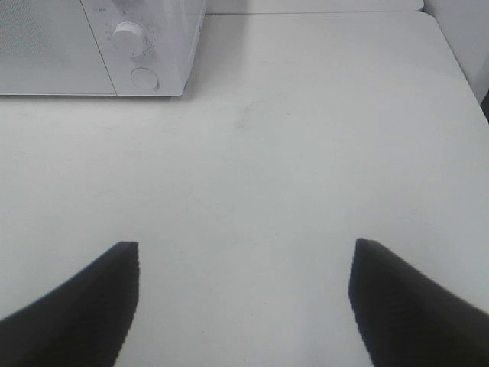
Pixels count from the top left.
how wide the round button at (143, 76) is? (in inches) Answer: approx. 1.3 inches
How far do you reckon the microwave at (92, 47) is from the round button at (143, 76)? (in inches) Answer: approx. 2.6 inches
